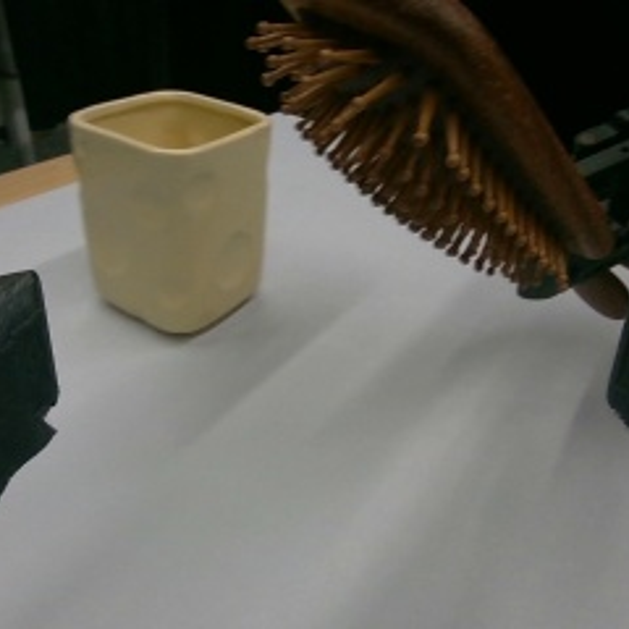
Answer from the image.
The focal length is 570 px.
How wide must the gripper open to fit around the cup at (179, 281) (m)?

0.095 m

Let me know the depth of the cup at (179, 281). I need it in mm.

293 mm

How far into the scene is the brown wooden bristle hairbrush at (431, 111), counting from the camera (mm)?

154 mm

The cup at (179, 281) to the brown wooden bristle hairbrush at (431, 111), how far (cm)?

17.3 cm

